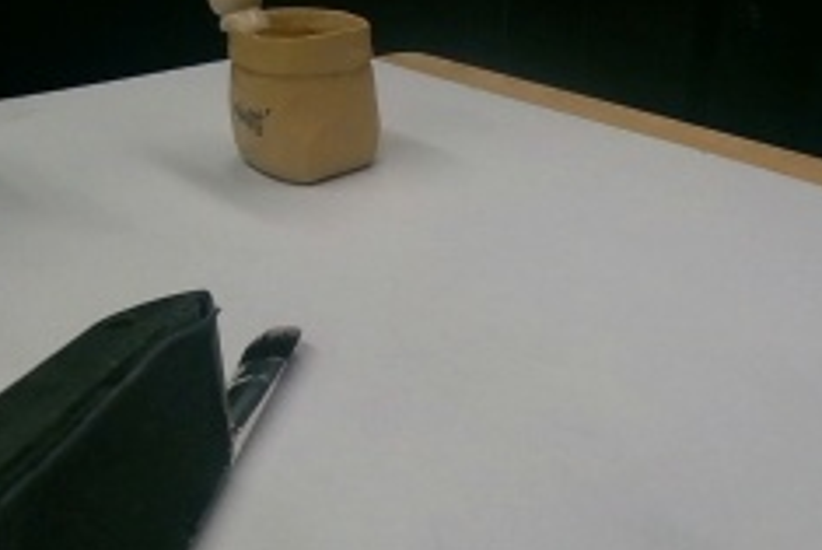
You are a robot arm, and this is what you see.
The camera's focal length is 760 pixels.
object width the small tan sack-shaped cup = 7.2 cm.
